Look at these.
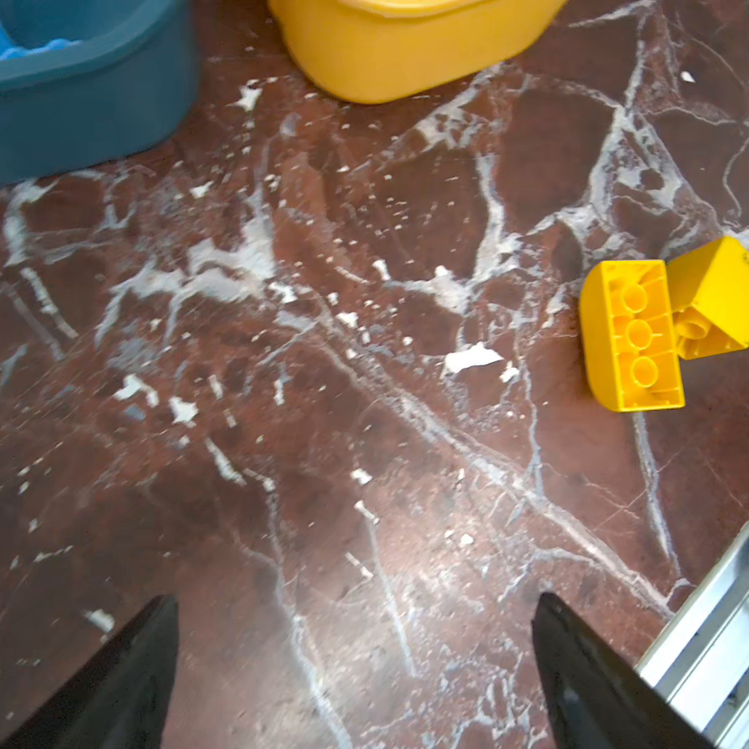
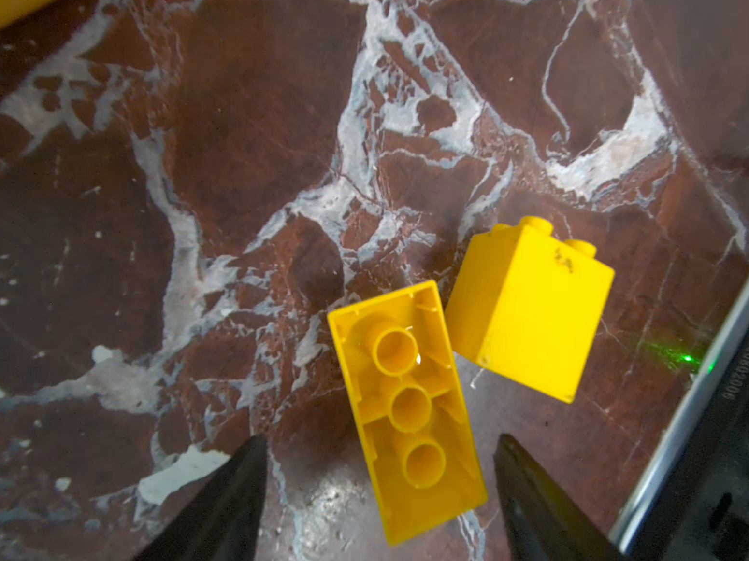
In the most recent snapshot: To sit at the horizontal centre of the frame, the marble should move right.
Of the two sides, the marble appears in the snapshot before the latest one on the left.
